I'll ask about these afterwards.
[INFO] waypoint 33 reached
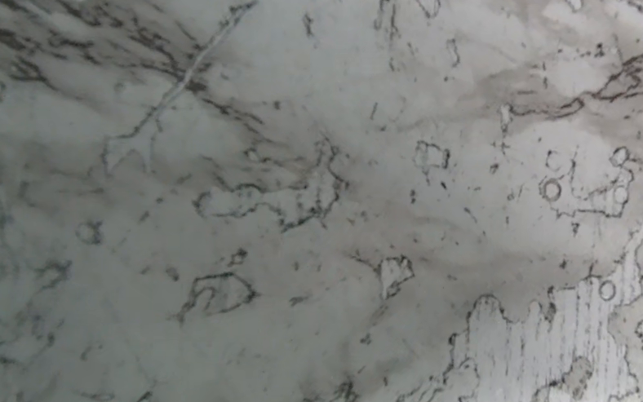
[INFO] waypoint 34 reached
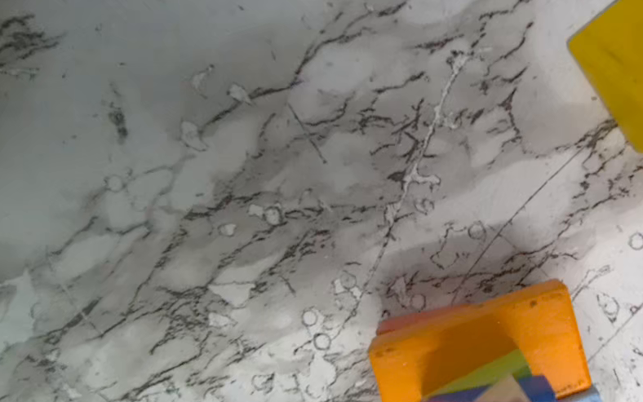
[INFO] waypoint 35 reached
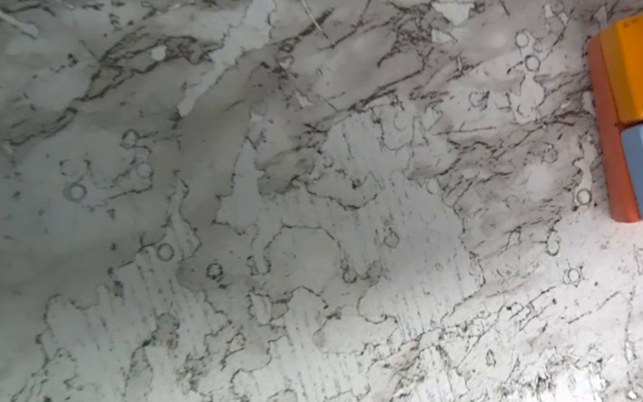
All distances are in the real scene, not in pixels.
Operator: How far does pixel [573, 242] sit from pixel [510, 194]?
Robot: 0.028 m
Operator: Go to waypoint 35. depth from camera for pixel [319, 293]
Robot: 0.191 m
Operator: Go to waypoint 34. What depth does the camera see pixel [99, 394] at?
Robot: 0.198 m
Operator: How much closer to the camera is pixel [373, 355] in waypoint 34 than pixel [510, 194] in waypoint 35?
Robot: 0.031 m
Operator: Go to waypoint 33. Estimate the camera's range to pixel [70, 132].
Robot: 0.136 m
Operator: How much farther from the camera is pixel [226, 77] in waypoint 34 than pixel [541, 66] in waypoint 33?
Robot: 0.051 m
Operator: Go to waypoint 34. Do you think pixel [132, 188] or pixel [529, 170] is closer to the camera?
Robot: Pixel [529, 170]
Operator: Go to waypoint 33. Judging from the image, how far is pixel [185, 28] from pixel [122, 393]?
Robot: 0.076 m
